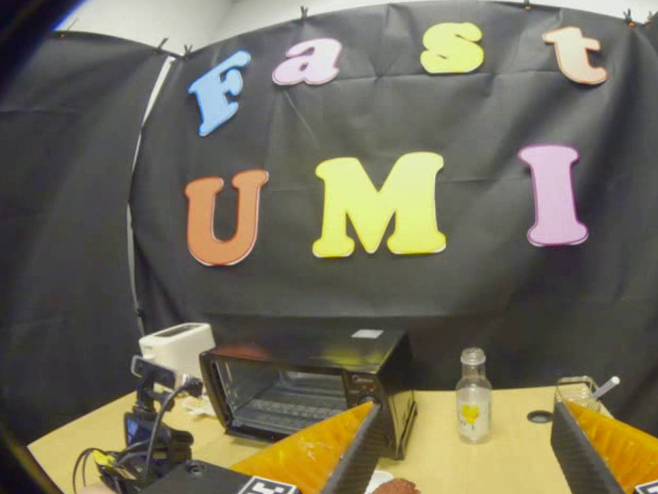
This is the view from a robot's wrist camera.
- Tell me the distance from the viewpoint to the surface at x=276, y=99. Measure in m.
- 0.993 metres
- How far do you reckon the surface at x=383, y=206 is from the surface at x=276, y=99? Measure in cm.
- 54.0 centimetres
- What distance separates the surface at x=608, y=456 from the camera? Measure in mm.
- 62 millimetres
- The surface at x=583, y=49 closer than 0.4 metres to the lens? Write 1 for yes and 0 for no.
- 0
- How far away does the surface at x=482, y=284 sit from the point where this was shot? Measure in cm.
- 76.2 centimetres
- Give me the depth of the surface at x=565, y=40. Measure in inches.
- 28.0 inches
